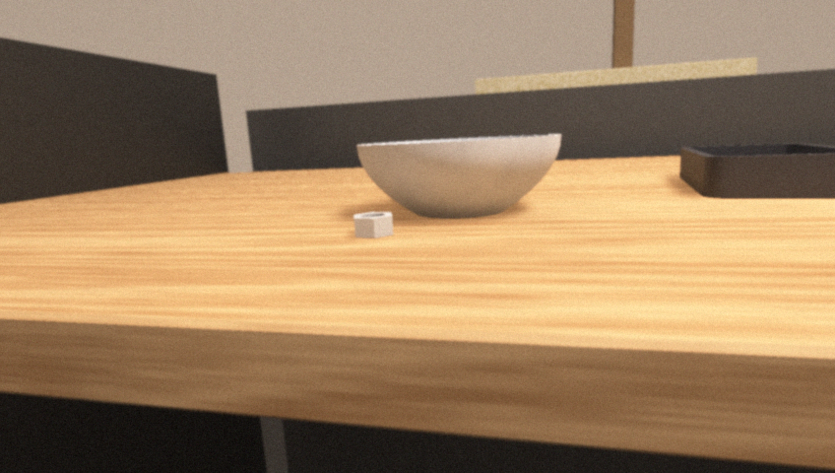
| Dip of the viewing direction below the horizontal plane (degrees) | 12 |
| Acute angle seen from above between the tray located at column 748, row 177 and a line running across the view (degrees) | 68 |
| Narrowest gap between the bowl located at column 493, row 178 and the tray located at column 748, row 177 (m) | 0.100 |
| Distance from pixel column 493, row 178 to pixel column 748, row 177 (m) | 0.170 |
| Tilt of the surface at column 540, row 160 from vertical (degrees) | 22 |
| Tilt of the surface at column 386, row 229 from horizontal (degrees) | 90 |
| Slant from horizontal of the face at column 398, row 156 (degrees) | 79 |
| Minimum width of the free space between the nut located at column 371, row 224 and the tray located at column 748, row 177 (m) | 0.211 |
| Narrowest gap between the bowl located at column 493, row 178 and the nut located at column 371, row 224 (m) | 0.020 |
